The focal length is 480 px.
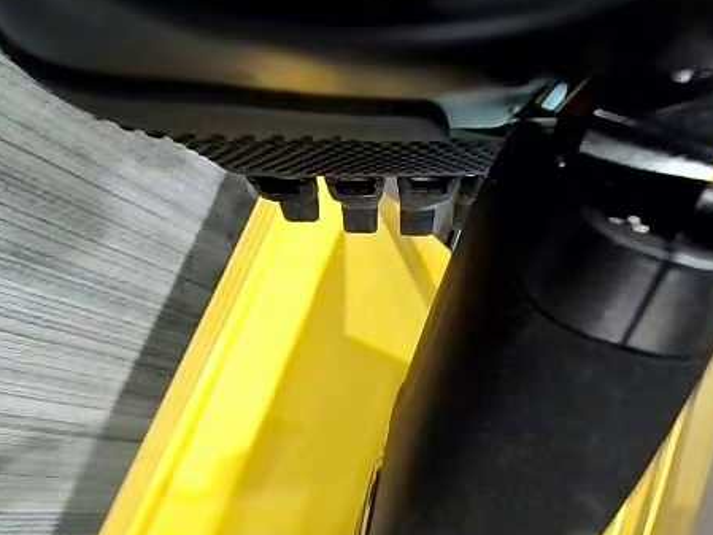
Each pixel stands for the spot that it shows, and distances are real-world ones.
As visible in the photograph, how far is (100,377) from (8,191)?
241 millimetres

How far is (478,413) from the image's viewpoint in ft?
0.22

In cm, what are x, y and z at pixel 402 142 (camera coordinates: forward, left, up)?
(7.5, -0.7, 2.0)

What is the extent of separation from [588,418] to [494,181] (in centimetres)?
3.4

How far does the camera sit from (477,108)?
0.206 feet

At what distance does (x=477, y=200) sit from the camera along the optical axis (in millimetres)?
70

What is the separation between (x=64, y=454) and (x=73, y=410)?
55 mm

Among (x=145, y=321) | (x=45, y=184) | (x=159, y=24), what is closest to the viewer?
(x=159, y=24)

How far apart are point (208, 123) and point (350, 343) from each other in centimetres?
57.2

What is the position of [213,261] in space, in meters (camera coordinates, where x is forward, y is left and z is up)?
(0.703, 0.200, 0.009)

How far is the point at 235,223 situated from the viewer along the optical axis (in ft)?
2.35

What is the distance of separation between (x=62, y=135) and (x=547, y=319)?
2.037 feet

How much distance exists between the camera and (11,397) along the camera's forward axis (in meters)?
0.57

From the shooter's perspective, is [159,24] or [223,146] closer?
[159,24]

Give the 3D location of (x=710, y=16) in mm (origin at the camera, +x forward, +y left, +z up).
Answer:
(45, -35, 25)

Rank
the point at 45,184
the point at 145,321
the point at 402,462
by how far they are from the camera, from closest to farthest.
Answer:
the point at 402,462 → the point at 45,184 → the point at 145,321

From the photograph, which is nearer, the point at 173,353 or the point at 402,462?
the point at 402,462

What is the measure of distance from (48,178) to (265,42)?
603 mm

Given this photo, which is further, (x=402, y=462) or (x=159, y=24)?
(x=402, y=462)

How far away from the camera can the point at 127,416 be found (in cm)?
66.7

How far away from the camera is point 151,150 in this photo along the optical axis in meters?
0.62

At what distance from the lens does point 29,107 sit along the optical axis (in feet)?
1.75

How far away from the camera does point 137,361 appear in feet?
2.17
